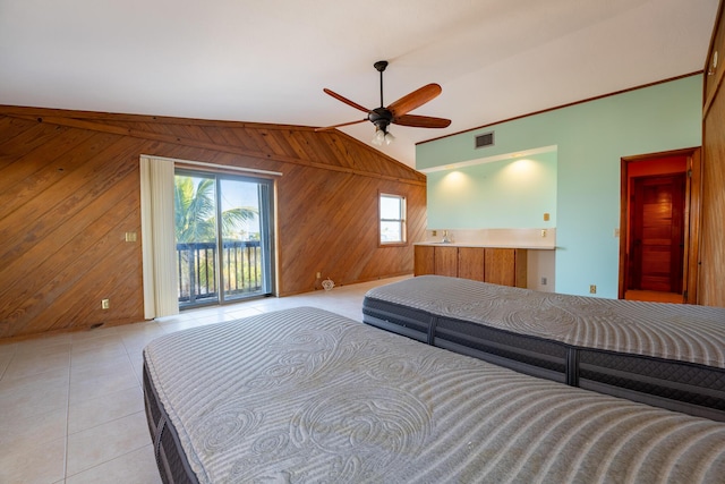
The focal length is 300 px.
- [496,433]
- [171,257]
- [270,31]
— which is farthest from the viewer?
[171,257]

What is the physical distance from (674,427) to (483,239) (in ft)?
16.7

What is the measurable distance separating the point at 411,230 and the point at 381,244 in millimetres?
1190

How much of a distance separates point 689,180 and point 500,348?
3.96 m

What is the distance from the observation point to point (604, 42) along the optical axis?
3.07 metres

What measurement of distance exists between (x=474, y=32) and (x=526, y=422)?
128 inches

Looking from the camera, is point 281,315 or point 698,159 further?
point 698,159

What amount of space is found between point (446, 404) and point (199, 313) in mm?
4388

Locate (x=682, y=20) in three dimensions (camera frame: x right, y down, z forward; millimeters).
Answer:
(2913, -2011, 2732)

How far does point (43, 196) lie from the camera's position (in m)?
3.44

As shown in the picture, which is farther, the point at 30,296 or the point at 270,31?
the point at 30,296

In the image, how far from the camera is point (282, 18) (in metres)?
2.43

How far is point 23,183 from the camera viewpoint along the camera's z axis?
3.34 meters

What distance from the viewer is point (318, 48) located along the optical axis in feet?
9.56

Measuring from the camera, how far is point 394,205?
7613mm

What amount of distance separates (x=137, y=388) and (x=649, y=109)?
6168mm

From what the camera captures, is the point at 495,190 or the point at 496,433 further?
the point at 495,190

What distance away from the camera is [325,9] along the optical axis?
2.38 m

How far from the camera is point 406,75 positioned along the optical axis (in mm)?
3637

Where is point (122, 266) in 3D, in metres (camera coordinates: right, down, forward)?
(-3.13, 0.33, 3.92)

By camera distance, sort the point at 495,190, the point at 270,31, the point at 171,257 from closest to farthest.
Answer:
the point at 270,31 → the point at 171,257 → the point at 495,190

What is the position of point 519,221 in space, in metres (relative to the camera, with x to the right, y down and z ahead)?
(2.71, -0.35, 5.18)

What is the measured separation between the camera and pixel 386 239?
7.42 metres
